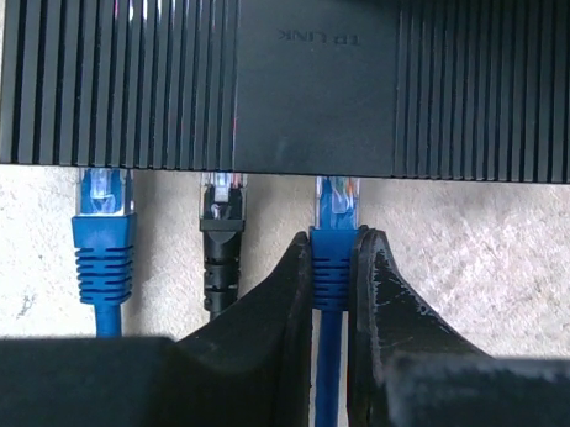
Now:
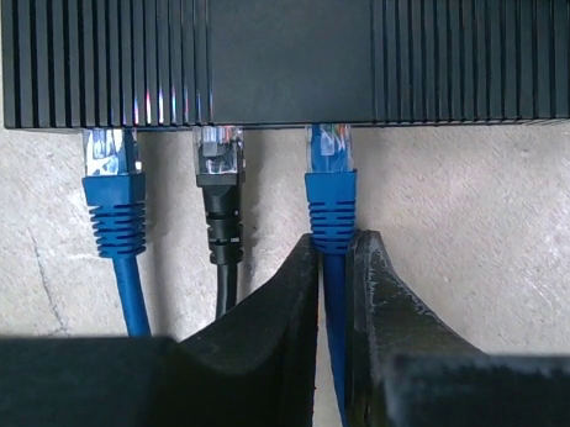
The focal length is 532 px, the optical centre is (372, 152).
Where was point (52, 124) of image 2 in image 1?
moved
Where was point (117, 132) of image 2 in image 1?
moved
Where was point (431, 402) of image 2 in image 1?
on the gripper
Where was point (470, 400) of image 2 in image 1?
on the gripper
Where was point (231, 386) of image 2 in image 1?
on the gripper
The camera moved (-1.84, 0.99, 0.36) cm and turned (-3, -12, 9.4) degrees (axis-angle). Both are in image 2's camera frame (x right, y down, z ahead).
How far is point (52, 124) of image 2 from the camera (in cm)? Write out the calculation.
In image 1: it moved, so can't triangulate
Depth ≈ 12.4 cm
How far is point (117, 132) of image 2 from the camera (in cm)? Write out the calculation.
In image 1: it moved, so can't triangulate
Depth ≈ 13.0 cm
